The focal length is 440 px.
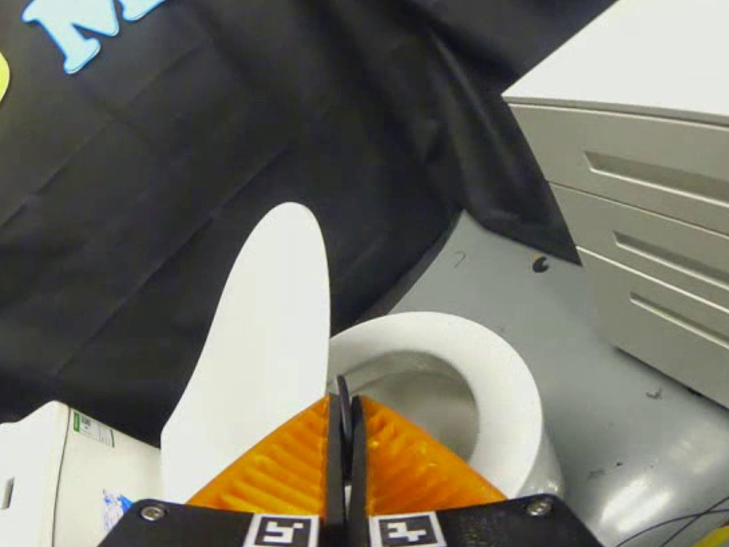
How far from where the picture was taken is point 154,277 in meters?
0.993

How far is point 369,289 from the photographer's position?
47.83 inches

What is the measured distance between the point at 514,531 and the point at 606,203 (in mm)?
427

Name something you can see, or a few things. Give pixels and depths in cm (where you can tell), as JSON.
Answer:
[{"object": "grey floor", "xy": [650, 438], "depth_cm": 53.4}, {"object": "pale grey drawer cabinet", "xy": [716, 238], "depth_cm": 29.3}, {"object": "toilet lid", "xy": [254, 345]}, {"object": "cistern", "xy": [39, 506]}, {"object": "white toilet", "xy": [516, 399], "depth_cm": 33.4}]

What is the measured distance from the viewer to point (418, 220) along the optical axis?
4.110ft

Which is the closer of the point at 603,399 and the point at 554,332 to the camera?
the point at 603,399

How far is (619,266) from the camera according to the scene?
1.547 feet

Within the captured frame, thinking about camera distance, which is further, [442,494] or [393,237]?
[393,237]

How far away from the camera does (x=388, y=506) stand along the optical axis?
0.087 meters

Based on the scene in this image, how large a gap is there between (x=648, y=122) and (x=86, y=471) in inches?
26.01

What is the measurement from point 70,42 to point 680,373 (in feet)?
4.876

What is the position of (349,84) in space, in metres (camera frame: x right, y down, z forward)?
(-0.039, -0.581, 1.080)

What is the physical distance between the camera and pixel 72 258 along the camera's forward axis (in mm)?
892

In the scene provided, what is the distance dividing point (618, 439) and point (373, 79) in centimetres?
113.6

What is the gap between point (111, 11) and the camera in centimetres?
77.5

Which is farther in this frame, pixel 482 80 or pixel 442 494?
pixel 482 80

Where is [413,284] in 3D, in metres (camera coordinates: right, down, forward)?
(0.126, 0.033, 1.118)

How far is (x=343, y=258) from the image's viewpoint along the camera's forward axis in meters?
1.168
